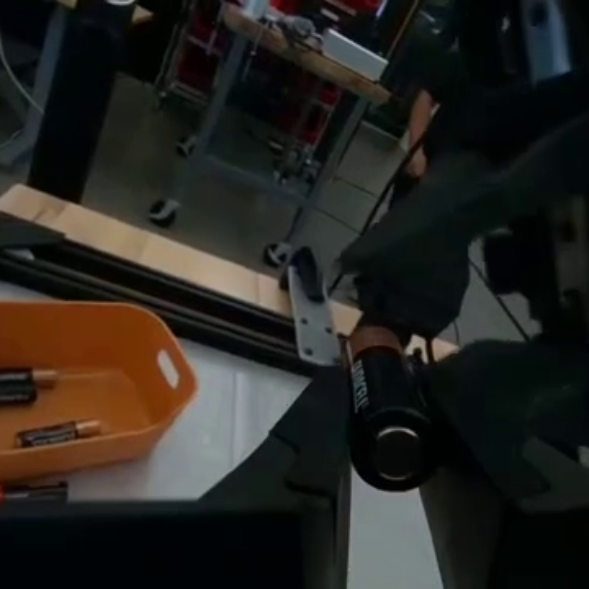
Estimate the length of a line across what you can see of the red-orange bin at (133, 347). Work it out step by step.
Physical span ≈ 11.1 cm
Opposite edges: (35, 302), (65, 472)
Apparent span = √((65 - 35)² + (472 - 302)²) = 173 px
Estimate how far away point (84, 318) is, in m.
0.36
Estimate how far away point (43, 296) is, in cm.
44.3
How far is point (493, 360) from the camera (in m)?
0.14
